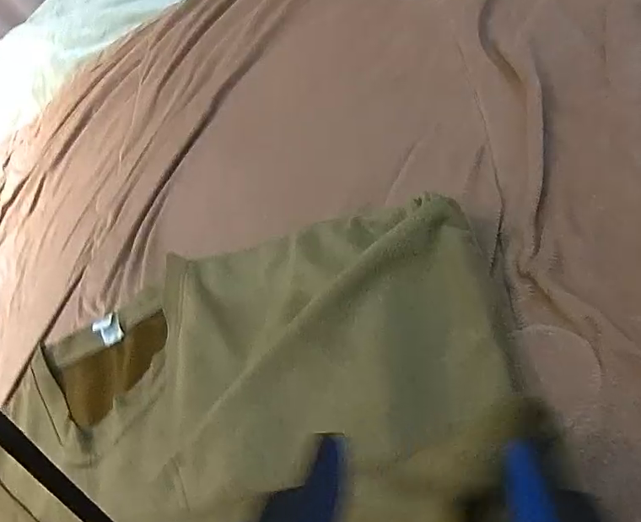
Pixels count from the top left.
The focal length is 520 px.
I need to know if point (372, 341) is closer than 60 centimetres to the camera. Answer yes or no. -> Yes
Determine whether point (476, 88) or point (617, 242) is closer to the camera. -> point (617, 242)
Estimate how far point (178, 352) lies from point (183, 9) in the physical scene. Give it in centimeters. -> 61.6
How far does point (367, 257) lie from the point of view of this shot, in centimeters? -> 28.2
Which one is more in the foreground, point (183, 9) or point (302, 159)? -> point (302, 159)
